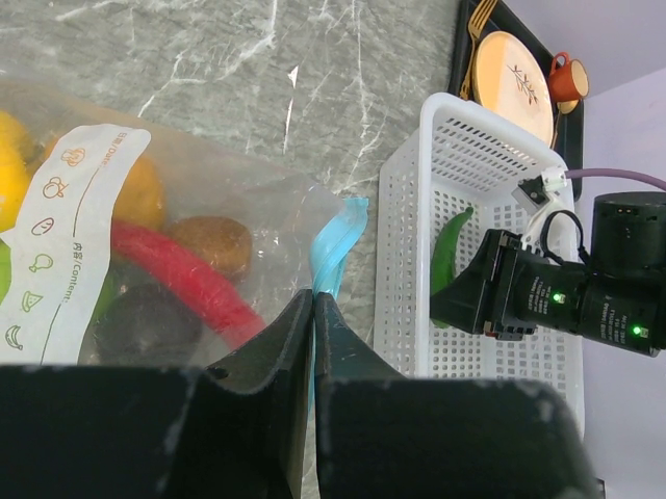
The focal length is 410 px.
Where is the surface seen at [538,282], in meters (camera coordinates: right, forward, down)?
(0.179, 0.350, 0.026)

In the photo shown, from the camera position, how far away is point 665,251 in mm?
279

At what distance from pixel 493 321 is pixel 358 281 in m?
0.136

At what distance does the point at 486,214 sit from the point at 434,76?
197mm

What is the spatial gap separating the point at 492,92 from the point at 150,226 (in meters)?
0.522

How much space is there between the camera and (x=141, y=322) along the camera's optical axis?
0.288 m

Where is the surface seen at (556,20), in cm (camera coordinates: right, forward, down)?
(36.4, 65.3, -37.6)

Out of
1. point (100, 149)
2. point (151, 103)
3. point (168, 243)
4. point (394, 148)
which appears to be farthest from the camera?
point (394, 148)

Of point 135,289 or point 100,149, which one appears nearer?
point 100,149

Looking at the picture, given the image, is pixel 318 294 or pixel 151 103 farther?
pixel 151 103

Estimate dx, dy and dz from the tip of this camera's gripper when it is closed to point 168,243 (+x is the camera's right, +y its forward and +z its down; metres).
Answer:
(-0.105, 0.126, -0.023)

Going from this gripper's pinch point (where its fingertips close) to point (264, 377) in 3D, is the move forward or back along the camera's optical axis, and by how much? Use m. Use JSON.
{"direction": "back", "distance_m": 0.077}

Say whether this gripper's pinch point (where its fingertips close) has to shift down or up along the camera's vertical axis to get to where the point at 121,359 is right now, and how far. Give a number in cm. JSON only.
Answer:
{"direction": "down", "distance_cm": 5.8}

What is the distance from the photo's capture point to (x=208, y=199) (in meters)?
0.340

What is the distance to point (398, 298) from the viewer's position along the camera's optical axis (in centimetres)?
37.9

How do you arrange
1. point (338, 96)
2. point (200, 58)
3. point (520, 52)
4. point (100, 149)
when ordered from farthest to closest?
point (520, 52) → point (338, 96) → point (200, 58) → point (100, 149)

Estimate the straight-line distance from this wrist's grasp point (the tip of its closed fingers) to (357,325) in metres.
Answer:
0.275

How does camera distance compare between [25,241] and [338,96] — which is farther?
[338,96]

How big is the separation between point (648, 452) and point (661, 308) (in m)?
0.506

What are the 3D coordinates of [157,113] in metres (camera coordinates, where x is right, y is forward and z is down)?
(-0.140, 0.326, -0.112)

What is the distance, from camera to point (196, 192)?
1.098 feet

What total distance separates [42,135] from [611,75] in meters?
0.893

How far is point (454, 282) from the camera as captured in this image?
413 mm

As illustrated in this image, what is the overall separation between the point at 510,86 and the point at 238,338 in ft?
1.902

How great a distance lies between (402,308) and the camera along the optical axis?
14.43 inches

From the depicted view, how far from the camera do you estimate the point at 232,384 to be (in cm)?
6.8

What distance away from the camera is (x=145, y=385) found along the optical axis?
0.033 metres
